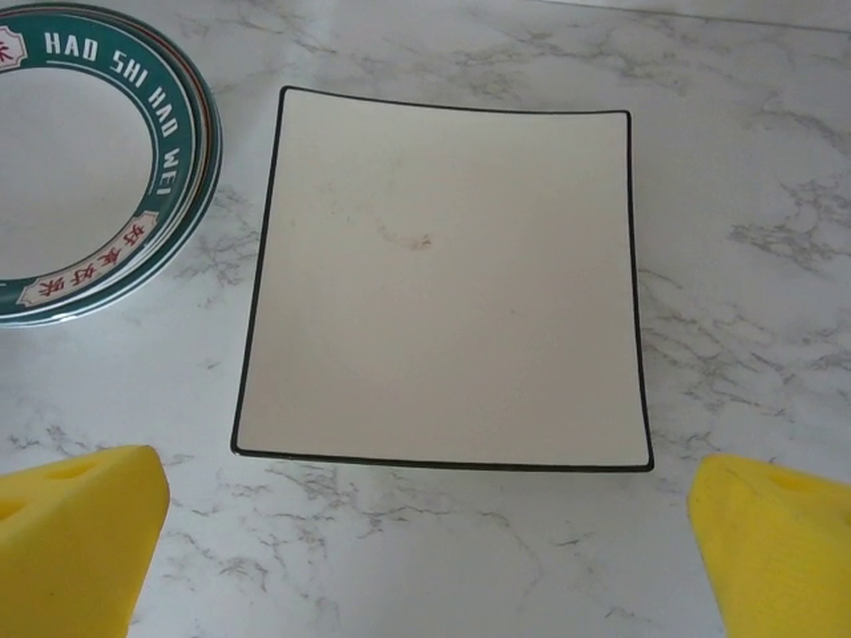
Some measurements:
How far is the square cream plate @ (447, 278) from the end effector fingertips (inches)?

Around 9 inches, I'd say.

